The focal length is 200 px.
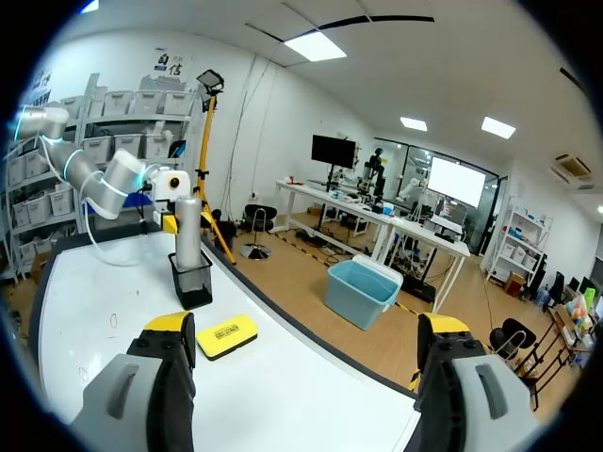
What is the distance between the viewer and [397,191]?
212.20 inches

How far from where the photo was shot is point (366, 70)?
7.046ft

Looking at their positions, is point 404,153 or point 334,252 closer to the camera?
point 334,252

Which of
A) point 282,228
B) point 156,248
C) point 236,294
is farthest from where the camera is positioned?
point 282,228

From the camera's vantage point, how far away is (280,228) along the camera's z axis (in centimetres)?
296.5

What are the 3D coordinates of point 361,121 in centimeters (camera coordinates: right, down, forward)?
(146.1, -291.8, 458.1)

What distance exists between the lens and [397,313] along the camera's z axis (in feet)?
5.203

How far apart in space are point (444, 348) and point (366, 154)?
600.4 centimetres

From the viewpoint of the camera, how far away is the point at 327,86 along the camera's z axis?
3.068 m

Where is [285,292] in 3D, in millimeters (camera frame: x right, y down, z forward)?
(-180, 542, 1678)

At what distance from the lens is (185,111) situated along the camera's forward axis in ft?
4.503

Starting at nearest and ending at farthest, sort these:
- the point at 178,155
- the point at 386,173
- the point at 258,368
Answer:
the point at 258,368 → the point at 178,155 → the point at 386,173

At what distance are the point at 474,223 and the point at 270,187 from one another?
532.7 cm

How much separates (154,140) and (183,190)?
5.267ft

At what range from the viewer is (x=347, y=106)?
3.960 meters

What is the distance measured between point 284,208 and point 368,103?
2.907m

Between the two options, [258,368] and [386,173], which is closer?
[258,368]

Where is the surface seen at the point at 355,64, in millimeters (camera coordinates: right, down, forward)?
(714, -2412, 2070)

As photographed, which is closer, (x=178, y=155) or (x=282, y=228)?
(x=178, y=155)

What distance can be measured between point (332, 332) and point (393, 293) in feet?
1.921

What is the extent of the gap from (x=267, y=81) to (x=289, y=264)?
2679 millimetres

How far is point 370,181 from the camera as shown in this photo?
310.7 cm

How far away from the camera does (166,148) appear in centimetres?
139.2
